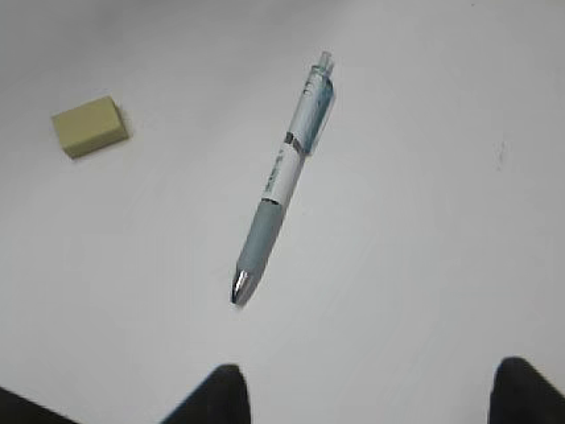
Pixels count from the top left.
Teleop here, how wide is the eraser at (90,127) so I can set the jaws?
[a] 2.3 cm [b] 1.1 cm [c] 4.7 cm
[a]
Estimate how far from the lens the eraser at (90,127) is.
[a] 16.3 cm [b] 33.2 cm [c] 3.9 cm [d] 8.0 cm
[b]
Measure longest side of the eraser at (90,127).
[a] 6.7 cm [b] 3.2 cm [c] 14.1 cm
[b]
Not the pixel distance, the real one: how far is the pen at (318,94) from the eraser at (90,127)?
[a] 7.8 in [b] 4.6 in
[b]
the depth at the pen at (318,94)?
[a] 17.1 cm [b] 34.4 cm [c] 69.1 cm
[b]
